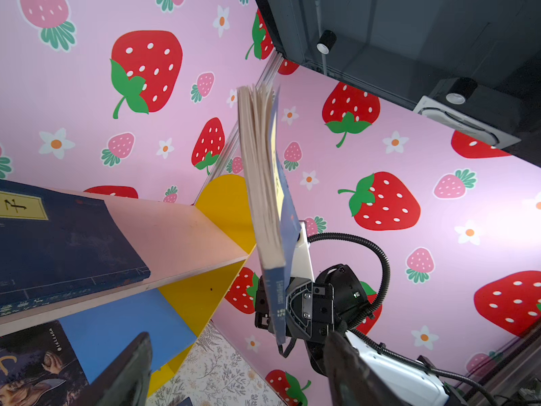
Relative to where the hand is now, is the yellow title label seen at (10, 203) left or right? left
